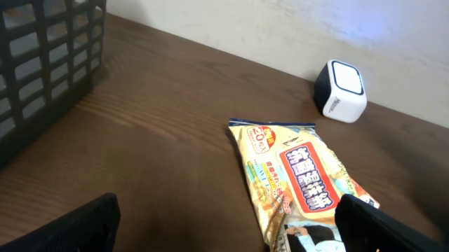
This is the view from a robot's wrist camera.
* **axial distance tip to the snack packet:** 140 mm
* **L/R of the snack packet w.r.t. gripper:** right
